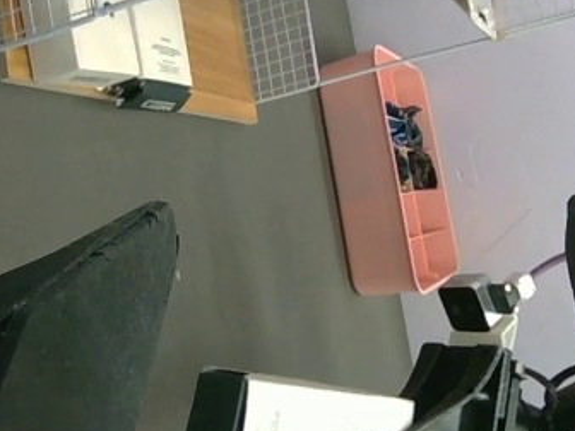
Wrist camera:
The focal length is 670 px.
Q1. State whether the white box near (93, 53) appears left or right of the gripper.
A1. left

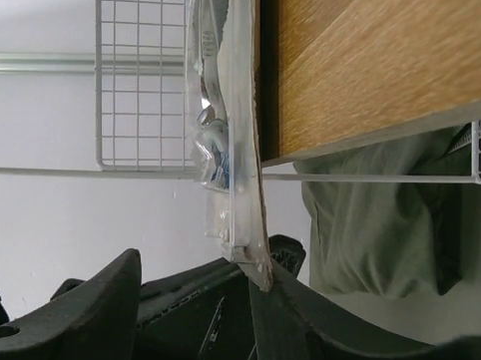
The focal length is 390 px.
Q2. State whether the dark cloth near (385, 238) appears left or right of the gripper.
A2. right

